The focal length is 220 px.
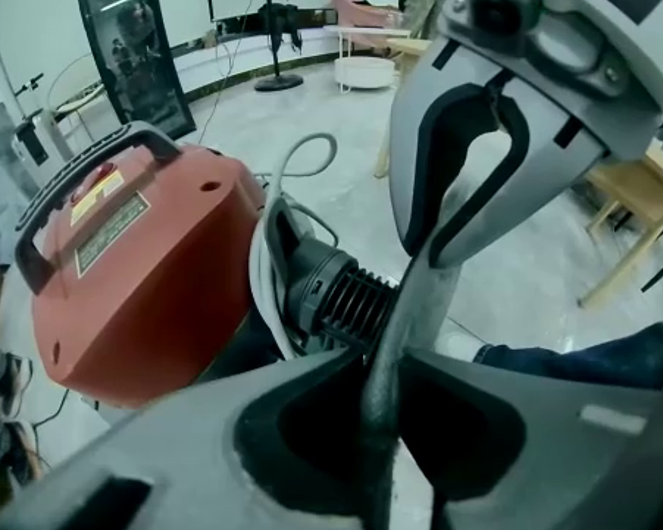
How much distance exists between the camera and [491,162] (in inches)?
31.60

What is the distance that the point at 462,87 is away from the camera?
72mm

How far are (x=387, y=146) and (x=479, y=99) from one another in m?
0.70

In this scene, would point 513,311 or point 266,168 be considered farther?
point 266,168

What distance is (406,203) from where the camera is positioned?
116 millimetres

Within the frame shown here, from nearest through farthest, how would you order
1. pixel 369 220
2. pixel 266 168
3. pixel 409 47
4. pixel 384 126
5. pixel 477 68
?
pixel 477 68 → pixel 409 47 → pixel 369 220 → pixel 266 168 → pixel 384 126

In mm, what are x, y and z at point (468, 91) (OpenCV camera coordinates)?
(61, -82, 72)

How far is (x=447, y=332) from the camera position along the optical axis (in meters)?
0.49

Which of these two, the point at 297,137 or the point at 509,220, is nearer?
the point at 509,220

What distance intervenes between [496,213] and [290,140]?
3.620 ft

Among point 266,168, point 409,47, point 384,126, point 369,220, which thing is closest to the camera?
point 409,47

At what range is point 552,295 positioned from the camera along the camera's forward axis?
0.47 m

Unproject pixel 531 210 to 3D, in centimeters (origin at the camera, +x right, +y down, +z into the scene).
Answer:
(9.0, -2.3, 7.4)

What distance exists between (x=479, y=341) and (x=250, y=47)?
2655 mm

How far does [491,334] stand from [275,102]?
1.72m

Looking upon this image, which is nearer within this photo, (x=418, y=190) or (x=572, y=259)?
(x=418, y=190)

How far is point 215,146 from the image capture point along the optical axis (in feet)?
3.34

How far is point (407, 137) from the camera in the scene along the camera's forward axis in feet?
0.34

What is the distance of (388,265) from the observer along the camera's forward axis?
0.61 metres

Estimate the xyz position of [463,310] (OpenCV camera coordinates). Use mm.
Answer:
(335, 126, 507)

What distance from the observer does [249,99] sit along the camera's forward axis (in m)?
1.37

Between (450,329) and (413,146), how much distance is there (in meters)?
0.52

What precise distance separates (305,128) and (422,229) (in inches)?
45.91
